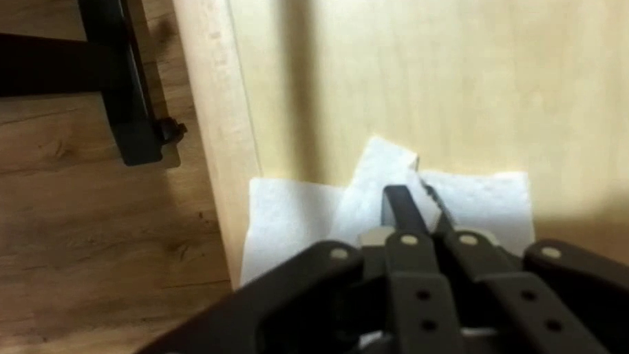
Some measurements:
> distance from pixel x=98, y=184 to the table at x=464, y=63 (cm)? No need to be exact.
102
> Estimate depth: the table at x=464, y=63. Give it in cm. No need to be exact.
17
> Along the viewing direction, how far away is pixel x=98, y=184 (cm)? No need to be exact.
105
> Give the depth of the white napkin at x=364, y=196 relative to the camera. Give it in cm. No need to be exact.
18
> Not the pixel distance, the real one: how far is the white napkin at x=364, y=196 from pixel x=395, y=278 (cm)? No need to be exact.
7
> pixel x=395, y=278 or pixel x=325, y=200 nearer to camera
pixel x=395, y=278
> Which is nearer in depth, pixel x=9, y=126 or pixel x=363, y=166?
pixel x=363, y=166
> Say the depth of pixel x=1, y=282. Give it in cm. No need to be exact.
115
